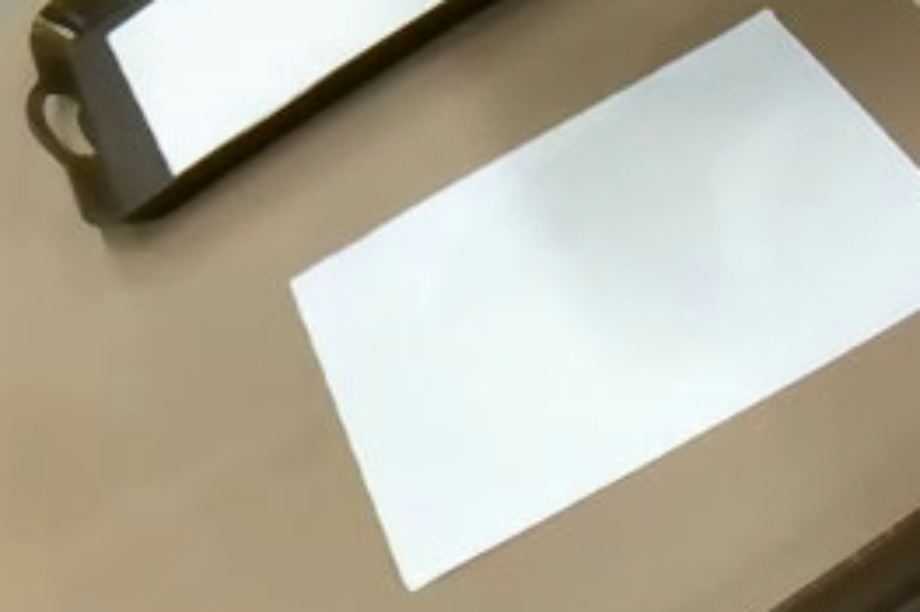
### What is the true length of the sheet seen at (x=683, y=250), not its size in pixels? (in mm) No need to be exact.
294

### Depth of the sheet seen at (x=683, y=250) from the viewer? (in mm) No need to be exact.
588

